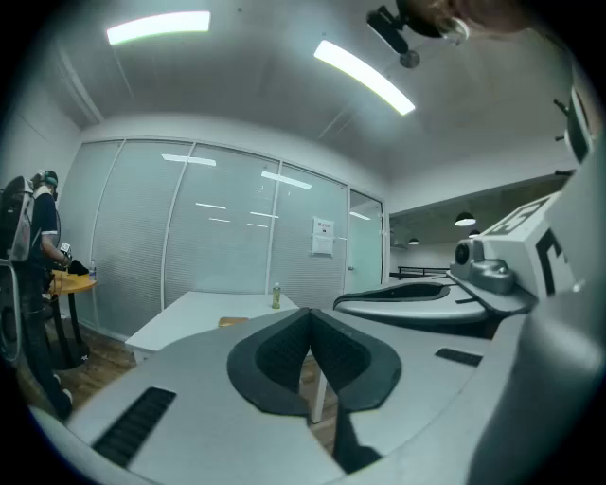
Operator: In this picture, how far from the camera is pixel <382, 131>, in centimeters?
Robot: 210.7
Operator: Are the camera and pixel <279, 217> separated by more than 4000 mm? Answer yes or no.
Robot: No
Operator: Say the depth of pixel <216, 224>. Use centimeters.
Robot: 132.7
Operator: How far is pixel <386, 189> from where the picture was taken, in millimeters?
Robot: 2580
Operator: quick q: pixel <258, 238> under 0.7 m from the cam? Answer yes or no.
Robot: No
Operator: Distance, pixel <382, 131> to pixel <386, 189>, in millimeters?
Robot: 1157
